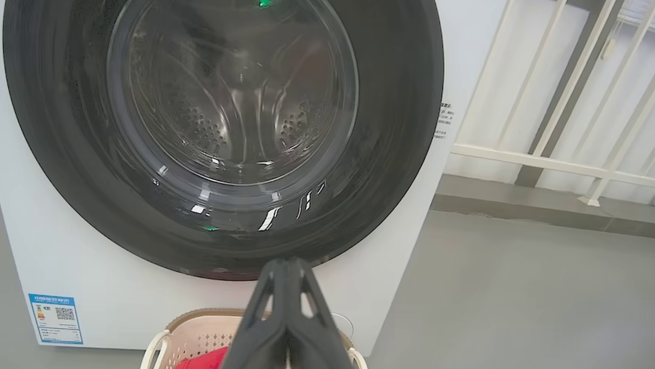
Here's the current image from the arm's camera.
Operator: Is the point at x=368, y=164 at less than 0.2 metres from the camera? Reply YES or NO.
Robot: NO.
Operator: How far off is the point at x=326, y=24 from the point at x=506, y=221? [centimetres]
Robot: Estimated: 132.7 centimetres.
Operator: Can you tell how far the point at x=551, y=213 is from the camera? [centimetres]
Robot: 158.7 centimetres, roughly.
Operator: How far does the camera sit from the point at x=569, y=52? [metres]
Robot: It's about 1.516 metres away.
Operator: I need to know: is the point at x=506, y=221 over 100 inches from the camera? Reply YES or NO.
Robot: NO.
